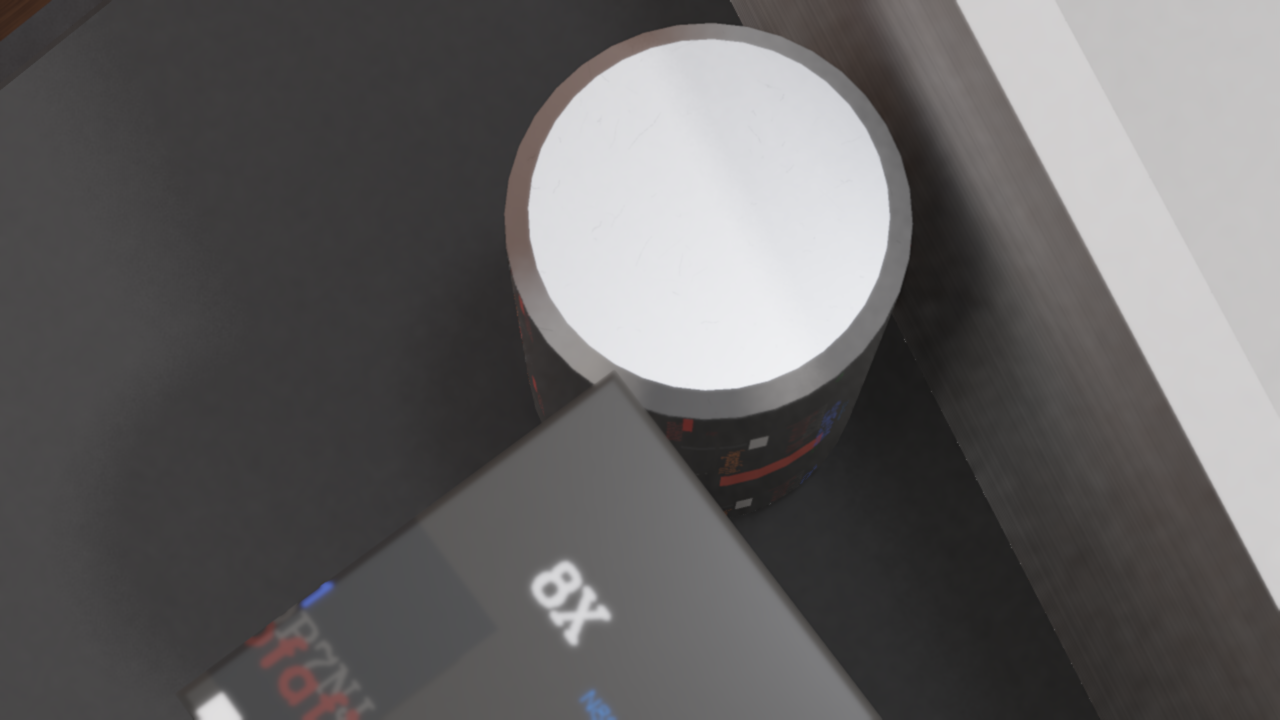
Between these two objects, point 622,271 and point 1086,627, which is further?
point 1086,627

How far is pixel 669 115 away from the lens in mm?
485

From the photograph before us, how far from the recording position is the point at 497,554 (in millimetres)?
290

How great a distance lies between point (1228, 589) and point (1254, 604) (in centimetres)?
1.1

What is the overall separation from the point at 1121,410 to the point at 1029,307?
3.4 cm

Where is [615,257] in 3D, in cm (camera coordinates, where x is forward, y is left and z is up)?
(48.1, 0.4, 1.6)

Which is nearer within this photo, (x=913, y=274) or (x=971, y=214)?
(x=971, y=214)

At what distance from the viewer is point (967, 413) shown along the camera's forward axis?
1.888ft

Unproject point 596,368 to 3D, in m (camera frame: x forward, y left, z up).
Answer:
(0.479, 0.007, -0.001)

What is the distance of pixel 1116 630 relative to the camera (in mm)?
535

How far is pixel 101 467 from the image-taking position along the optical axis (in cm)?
59.7

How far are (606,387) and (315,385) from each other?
0.314 metres

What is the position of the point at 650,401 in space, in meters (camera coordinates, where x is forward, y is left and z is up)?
(0.479, -0.002, -0.007)

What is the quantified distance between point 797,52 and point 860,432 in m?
0.128

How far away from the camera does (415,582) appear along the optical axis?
28.9 centimetres

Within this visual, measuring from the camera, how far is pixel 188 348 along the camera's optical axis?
0.602m

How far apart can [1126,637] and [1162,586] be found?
1.83 inches

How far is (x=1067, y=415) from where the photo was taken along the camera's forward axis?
1.620ft

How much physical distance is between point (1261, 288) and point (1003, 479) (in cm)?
7.4

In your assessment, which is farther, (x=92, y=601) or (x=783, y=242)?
(x=92, y=601)

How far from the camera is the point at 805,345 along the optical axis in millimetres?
478
